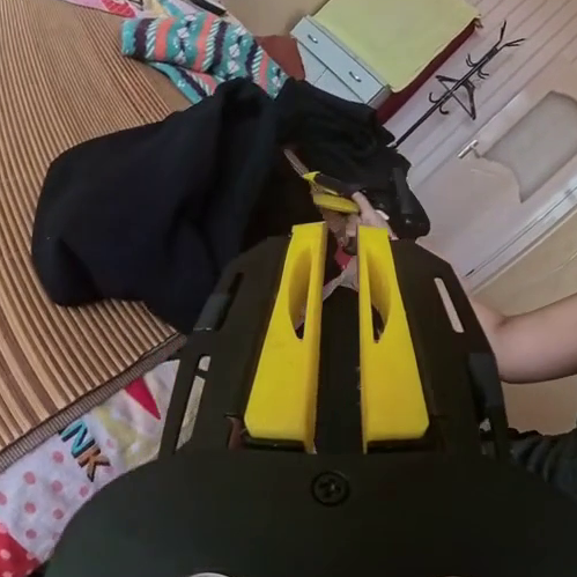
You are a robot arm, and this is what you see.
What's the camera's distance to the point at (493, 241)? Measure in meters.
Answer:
2.65 meters
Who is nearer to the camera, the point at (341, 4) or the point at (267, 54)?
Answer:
The point at (267, 54)
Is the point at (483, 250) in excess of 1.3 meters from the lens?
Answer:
Yes
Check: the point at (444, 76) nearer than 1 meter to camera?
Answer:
No
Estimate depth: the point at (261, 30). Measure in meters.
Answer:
2.11 meters
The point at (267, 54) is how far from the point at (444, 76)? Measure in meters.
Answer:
2.19 meters
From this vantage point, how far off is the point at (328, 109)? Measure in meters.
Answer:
0.88 meters
